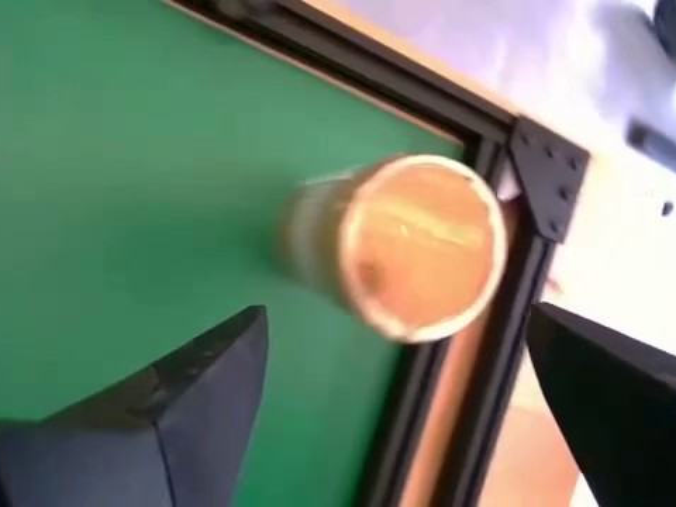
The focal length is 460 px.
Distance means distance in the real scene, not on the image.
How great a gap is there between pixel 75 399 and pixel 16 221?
8.6 centimetres

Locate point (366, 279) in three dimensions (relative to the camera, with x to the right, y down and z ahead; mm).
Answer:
(9, 8, 142)

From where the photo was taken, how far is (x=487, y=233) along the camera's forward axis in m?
0.157

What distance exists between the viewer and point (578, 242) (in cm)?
32.4

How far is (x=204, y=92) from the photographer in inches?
8.94

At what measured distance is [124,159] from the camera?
0.217 m

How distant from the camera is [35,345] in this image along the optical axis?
210 mm

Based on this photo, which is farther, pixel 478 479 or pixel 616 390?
pixel 478 479

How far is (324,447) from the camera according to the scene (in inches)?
10.41

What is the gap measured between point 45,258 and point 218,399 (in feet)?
0.563

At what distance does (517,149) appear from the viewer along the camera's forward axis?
27.4cm

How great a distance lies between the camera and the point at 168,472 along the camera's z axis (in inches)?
2.49

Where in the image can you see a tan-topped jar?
(400, 245)

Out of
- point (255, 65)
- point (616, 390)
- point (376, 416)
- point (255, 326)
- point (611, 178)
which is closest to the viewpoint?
point (616, 390)

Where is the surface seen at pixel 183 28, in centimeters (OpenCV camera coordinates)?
(-7.4, -10.8, 22.2)

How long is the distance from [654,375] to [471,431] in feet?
0.772

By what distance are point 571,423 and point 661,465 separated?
21 millimetres

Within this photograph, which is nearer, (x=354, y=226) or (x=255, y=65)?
(x=354, y=226)
